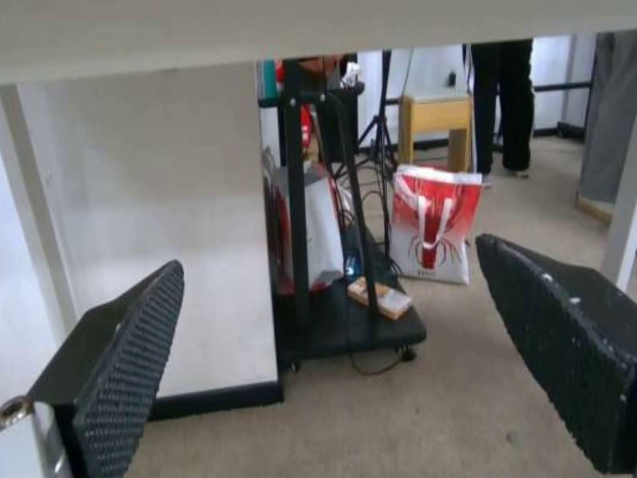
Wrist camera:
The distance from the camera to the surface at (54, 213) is 0.791 m.
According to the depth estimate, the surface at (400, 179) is 1.430 m from the camera.
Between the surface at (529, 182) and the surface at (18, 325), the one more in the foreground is the surface at (18, 325).
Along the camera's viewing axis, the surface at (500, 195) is 2.204 m out.
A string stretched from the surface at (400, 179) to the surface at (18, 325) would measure 1.190 m.
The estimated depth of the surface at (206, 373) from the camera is 0.963 m.
